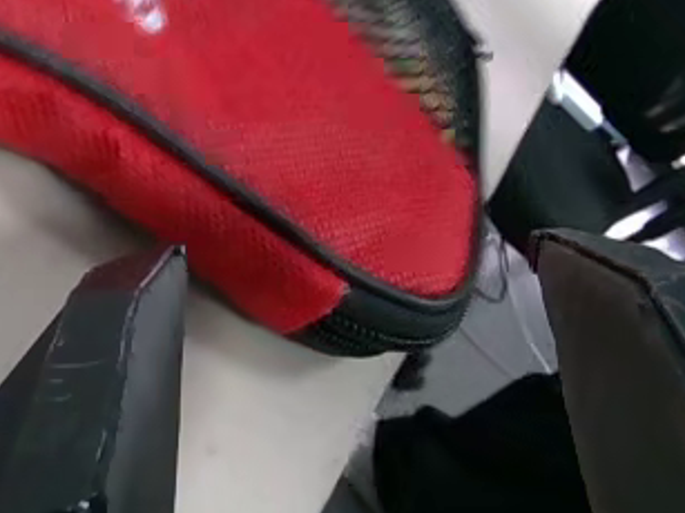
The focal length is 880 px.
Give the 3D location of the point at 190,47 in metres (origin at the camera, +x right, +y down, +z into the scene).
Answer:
(-0.025, -0.034, 0.141)

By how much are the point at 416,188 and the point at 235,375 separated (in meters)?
0.059

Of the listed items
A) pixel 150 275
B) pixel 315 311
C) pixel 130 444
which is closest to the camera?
pixel 130 444

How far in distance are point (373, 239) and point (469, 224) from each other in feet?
0.123

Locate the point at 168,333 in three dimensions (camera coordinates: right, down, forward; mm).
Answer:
(-22, 9, 108)

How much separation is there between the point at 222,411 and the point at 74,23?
0.201 ft

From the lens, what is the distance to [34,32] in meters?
0.114

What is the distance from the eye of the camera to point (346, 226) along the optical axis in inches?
5.94

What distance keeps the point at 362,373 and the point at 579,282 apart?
74mm

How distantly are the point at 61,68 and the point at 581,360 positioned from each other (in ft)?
0.245

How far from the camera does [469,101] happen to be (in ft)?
0.708

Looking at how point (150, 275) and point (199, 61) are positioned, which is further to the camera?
point (199, 61)

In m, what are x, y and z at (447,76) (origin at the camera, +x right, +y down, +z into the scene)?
(0.025, -0.044, 0.213)

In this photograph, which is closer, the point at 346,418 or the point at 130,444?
the point at 130,444

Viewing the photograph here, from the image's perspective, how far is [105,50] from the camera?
0.124 m

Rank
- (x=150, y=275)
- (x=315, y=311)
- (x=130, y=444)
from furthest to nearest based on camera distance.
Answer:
(x=315, y=311) → (x=150, y=275) → (x=130, y=444)

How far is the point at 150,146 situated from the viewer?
12.1 centimetres

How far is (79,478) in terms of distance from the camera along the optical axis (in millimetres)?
64

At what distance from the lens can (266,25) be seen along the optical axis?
0.538 ft

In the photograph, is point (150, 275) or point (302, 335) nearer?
point (150, 275)

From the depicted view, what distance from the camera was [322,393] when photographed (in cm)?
15.5

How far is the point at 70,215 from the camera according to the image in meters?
0.125
